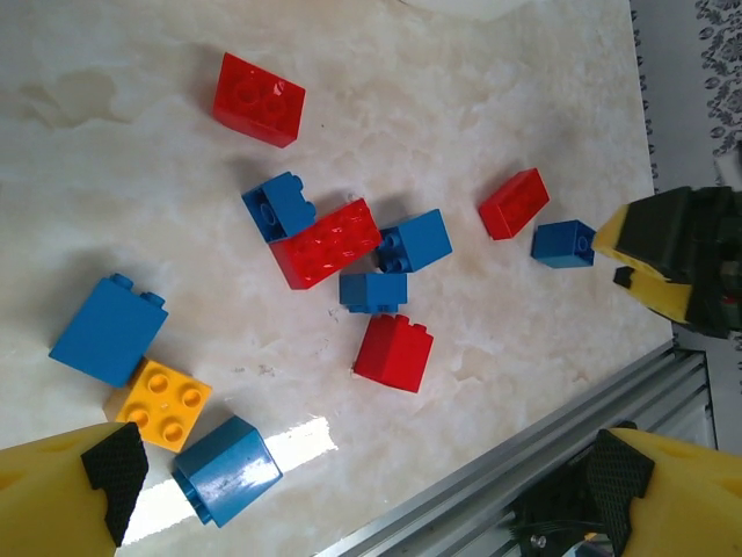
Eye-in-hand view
will need to grip the blue lego @ [107, 339], how wide is it
[A] 10 cm
[B] 3 cm
[C] 2 cm
[D] 6 cm
B
I want to know how far the blue brick @ [279, 209] is from the camera.
[A] 41 cm
[B] 24 cm
B
Range to the blue lego @ [107, 339]?
[A] 29 cm
[B] 13 cm
[C] 19 cm
C
Can I get the width of the red lego @ [256, 103] (centimeters)? A rough figure will do.
5 cm
